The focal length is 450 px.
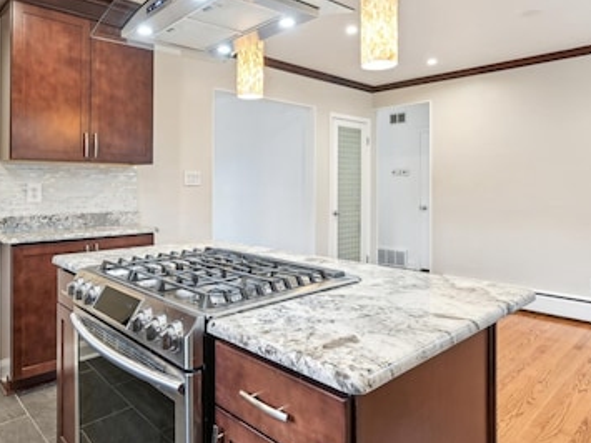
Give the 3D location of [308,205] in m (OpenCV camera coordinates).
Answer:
(0.13, -0.20, 5.18)

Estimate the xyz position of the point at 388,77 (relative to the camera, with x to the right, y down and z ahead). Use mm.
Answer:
(1094, -1750, 5411)

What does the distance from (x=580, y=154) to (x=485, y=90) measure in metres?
1.10

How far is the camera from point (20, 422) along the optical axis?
2.30 metres

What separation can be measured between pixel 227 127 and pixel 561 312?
13.7 feet

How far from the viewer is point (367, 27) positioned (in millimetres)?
1637

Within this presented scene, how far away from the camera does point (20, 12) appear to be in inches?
94.4

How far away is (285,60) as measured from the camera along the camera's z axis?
4.52 m

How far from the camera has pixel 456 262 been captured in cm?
534

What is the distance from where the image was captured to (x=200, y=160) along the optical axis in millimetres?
3861

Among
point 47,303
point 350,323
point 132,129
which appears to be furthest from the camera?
point 132,129

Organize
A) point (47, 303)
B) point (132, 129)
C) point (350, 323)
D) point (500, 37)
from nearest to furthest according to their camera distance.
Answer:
point (350, 323)
point (47, 303)
point (132, 129)
point (500, 37)

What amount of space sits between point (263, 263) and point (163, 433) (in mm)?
717

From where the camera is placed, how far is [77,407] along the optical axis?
1695 mm

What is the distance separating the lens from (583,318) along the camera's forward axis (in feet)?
14.9

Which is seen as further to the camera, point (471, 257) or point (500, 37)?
point (471, 257)

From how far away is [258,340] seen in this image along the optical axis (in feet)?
3.26

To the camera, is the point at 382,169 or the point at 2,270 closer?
the point at 2,270

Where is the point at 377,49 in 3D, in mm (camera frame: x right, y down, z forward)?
(292, -637, 1636)

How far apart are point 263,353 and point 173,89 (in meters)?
3.11

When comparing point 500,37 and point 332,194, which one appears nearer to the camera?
point 500,37

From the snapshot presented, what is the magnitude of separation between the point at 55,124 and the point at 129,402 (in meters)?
1.98

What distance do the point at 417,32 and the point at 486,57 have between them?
47.6 inches
